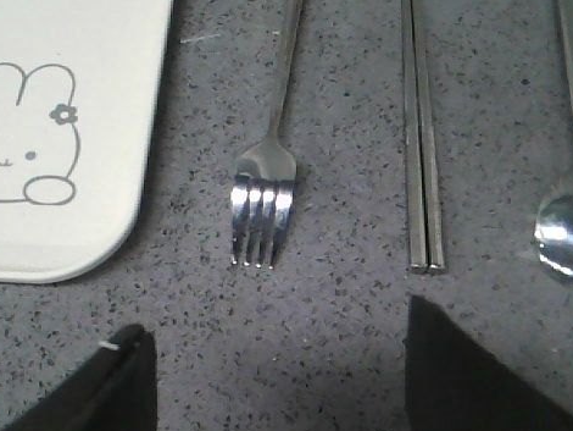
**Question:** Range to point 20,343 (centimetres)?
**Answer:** 21.7 centimetres

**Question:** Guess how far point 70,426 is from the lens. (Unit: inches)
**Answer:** 3.1 inches

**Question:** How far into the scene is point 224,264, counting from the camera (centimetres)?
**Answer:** 23.3 centimetres

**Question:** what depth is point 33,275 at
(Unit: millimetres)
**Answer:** 214 millimetres

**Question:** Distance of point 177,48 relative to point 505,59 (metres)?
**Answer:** 0.154 metres

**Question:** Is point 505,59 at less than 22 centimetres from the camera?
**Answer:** No

